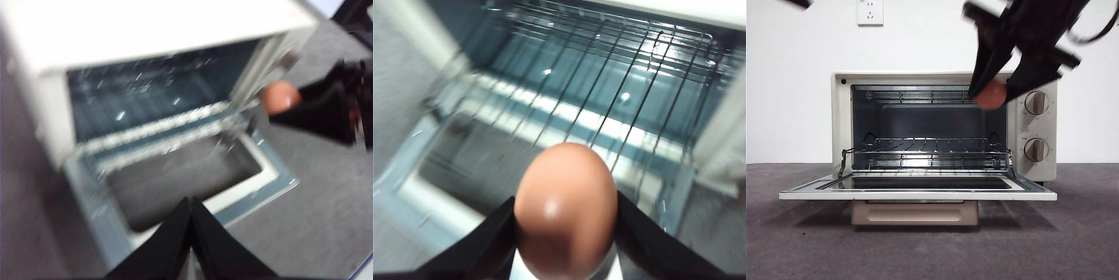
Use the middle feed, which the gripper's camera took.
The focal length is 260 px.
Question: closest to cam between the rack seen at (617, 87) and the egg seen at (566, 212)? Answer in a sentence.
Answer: Checking the rack seen at (617, 87) against the egg seen at (566, 212), the one with less depth is the egg.

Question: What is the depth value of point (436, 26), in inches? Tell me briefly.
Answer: Point (436, 26) appears at a camera distance of 10.0in.

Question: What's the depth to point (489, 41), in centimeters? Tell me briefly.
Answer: Along the camera's viewing axis, point (489, 41) is 32.5cm out.

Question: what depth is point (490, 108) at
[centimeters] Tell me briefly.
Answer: From the lens, point (490, 108) is about 33.9cm away.

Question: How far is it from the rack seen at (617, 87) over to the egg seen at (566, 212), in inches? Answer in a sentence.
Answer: The real-world distance between the rack seen at (617, 87) and the egg seen at (566, 212) is approximately 8.9in.

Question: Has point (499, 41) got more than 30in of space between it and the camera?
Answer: No.

